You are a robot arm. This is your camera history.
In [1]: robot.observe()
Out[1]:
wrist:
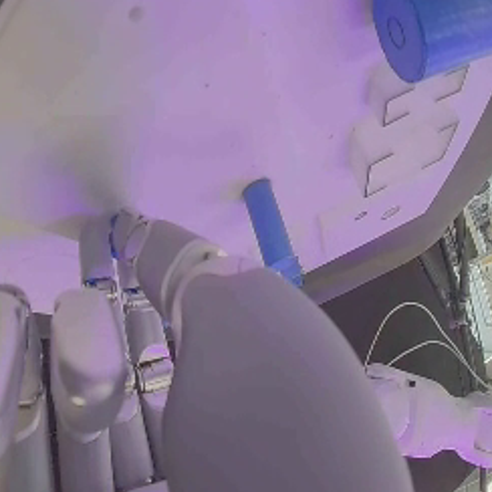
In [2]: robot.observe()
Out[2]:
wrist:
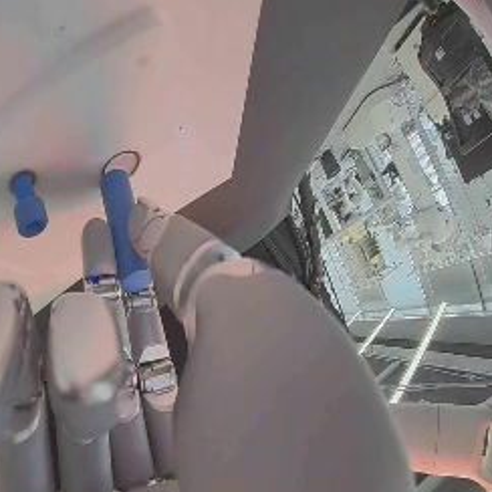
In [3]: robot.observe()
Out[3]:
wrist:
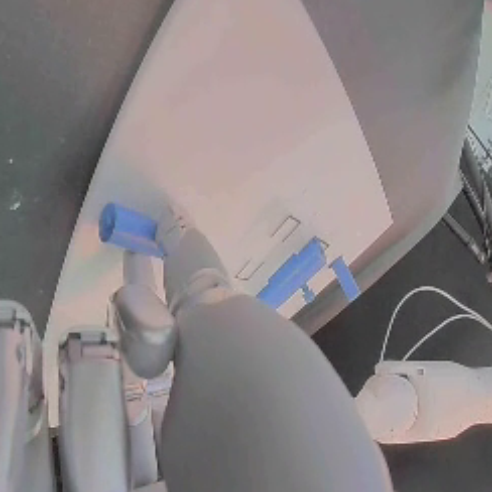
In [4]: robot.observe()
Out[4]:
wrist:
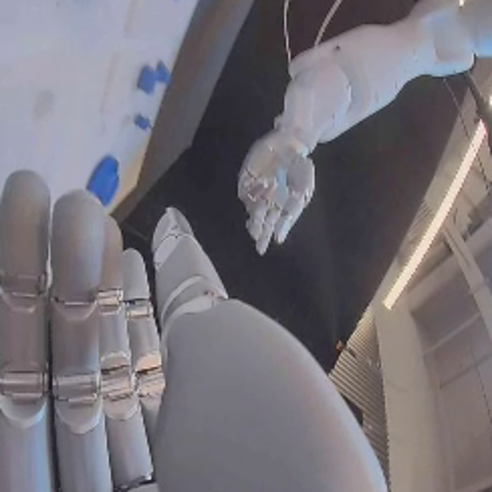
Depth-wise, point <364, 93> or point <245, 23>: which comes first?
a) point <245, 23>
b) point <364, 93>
b)
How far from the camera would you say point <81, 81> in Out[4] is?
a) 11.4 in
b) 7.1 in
b)
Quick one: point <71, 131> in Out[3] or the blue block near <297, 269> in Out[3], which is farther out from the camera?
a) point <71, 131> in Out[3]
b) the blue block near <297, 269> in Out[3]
b)
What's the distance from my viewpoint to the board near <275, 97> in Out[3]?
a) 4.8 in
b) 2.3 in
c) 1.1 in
a)
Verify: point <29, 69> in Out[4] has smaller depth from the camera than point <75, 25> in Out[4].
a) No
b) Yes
b)
